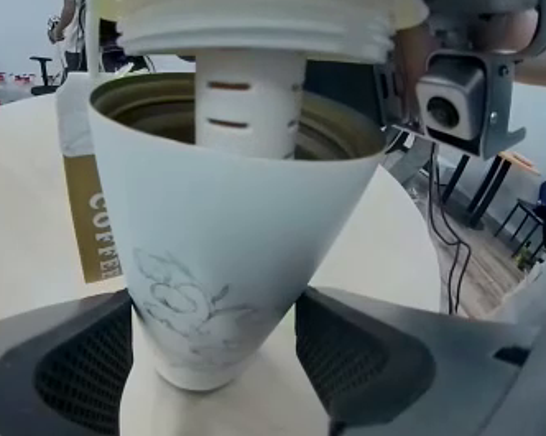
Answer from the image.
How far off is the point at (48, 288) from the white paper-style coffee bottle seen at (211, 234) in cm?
21.8 centimetres
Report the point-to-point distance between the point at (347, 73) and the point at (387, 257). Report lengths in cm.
24.7 centimetres
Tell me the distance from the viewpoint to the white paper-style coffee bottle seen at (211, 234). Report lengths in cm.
3.6 centimetres
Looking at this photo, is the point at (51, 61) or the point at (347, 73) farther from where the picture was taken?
The point at (51, 61)
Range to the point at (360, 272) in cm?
27.8 centimetres
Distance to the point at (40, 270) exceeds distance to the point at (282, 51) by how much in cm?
13.3 centimetres
